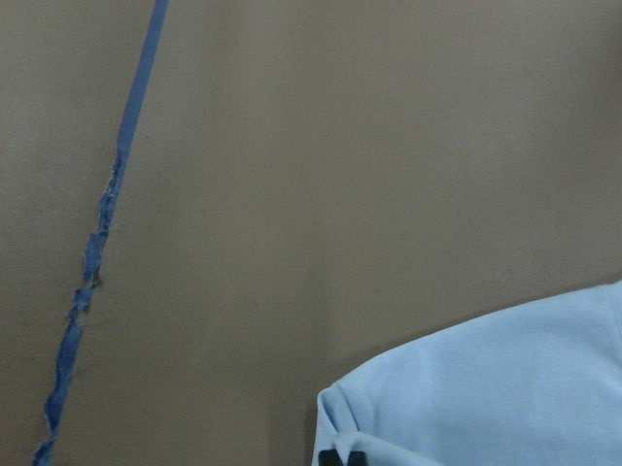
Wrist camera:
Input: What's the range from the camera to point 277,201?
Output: 259 mm.
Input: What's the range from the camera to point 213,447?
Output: 212 mm.
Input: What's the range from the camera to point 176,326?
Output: 233 mm.
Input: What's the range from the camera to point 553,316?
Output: 228 mm.
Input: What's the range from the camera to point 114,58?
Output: 304 mm.
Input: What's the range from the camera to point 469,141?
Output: 271 mm.
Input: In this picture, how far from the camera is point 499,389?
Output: 215 mm.
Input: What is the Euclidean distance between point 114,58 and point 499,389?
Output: 307 mm.
